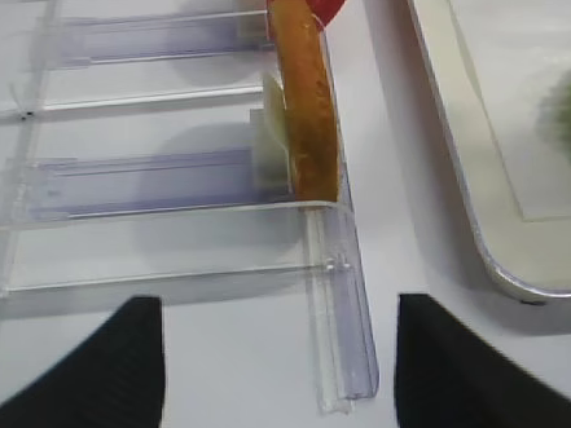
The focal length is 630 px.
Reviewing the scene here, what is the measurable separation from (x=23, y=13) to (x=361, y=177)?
257 millimetres

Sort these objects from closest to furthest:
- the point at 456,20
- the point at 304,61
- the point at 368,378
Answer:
the point at 304,61 < the point at 368,378 < the point at 456,20

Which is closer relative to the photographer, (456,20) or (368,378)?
(368,378)

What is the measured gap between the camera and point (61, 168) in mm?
360

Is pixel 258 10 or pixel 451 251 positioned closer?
pixel 451 251

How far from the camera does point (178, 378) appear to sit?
30.0 centimetres

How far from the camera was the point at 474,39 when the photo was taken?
0.40 metres

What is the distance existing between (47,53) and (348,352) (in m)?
0.27

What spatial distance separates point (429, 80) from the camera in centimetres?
37.6

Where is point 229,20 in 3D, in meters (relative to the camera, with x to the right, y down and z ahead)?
(-0.037, -0.128, 0.415)

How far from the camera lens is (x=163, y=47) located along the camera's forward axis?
16.01 inches

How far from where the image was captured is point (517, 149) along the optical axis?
0.35m

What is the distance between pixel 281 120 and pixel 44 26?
0.717ft

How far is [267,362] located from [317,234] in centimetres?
7.2

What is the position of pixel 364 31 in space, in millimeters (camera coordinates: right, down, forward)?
(51, -118, 409)

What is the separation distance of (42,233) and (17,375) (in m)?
0.07

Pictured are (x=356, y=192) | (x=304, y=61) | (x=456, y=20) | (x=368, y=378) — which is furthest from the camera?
(x=456, y=20)

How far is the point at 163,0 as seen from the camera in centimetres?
42.8

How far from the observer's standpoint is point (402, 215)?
34.3cm

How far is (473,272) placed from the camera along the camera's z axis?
1.073ft

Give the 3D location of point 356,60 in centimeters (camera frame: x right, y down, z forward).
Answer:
(4.5, -9.7, 39.7)

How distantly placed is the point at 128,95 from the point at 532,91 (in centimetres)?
24.2

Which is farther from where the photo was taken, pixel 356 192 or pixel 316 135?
pixel 356 192
